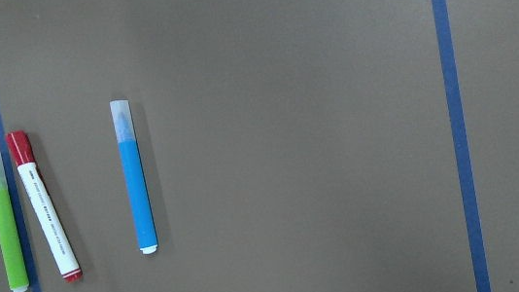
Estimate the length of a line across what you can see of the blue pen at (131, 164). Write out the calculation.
Actual size ≈ 13.3 cm
Edges: (119, 100), (150, 253)
Size in pixels = √((150 − 119)² + (253 − 100)²) = 156 px
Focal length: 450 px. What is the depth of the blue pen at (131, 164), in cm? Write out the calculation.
Distance = focal length × actual size ÷ size in pixels = 450 × 13.3 ÷ 156 = 38.4 cm
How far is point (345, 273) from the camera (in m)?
0.369
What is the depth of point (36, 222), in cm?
42.1
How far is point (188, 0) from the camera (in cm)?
37.2
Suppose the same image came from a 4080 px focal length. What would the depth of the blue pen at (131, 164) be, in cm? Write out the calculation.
Distance = focal length × actual size ÷ size in pixels = 4080 × 13.3 ÷ 156 = 347.8 cm
